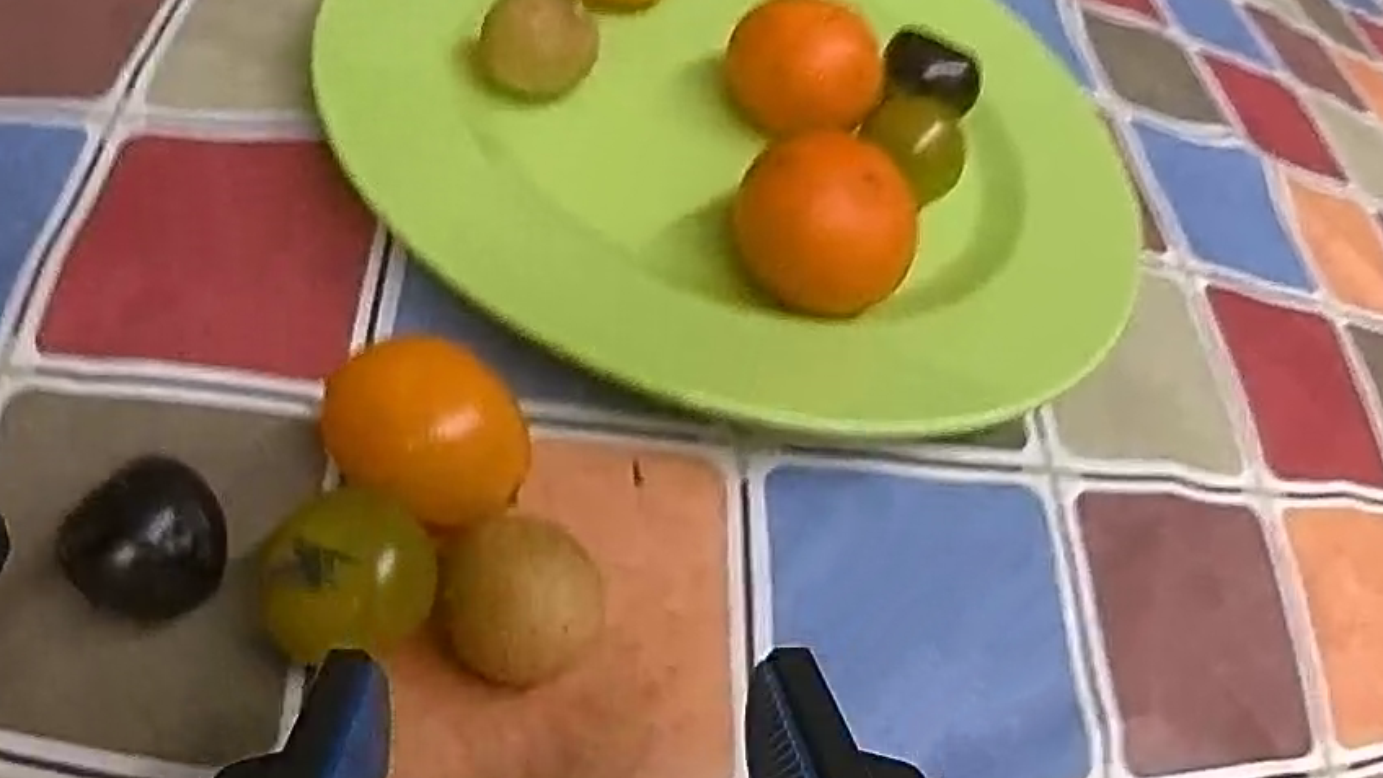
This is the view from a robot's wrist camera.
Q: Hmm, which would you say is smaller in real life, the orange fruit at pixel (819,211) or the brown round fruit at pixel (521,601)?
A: The brown round fruit
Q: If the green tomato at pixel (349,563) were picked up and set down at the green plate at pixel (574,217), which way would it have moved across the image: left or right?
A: Right
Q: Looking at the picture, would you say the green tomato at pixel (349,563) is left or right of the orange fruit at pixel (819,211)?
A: Left
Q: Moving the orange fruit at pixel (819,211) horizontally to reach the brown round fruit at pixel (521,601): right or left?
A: Left
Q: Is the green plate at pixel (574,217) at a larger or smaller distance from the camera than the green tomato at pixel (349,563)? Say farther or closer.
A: Farther
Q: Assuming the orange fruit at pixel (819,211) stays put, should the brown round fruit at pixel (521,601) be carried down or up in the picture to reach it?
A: Up
